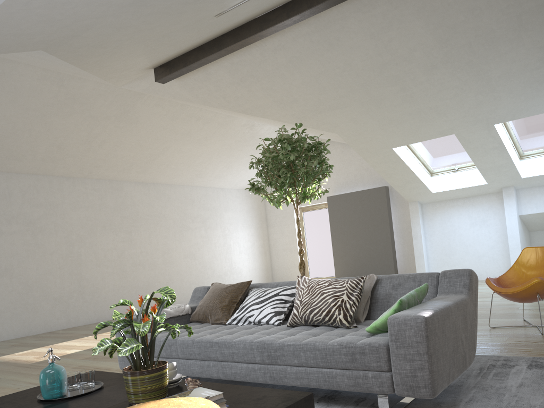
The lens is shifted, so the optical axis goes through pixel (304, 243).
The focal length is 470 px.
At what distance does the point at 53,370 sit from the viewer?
7.36ft

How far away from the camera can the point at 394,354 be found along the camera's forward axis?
2.31 meters

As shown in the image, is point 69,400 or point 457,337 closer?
point 69,400

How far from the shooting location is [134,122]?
8.09m

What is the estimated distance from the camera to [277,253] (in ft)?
43.3

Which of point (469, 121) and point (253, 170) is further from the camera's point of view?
point (253, 170)

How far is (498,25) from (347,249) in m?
6.91

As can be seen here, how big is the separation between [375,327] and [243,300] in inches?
63.0

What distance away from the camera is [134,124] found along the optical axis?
26.7 feet

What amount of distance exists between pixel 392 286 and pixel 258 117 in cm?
520

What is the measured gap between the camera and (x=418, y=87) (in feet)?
20.9

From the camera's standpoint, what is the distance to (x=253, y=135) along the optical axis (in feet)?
33.5

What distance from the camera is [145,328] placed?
198 centimetres

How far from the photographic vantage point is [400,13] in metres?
5.22

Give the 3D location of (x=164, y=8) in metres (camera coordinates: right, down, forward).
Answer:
(-1.14, -1.92, 3.86)

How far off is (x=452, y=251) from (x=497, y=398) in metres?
7.29

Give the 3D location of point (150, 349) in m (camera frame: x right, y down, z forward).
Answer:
(-0.67, 0.46, 2.06)

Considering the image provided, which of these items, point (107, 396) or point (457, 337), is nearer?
point (107, 396)

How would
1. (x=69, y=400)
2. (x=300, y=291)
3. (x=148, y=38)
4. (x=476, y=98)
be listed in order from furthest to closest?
(x=476, y=98) > (x=148, y=38) > (x=300, y=291) > (x=69, y=400)

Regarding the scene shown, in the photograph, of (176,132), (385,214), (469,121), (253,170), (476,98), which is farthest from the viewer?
(253,170)

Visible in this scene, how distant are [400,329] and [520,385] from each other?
96cm

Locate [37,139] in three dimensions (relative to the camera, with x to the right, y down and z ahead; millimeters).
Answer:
(-4238, -1636, 7478)

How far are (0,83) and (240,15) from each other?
3.49 metres
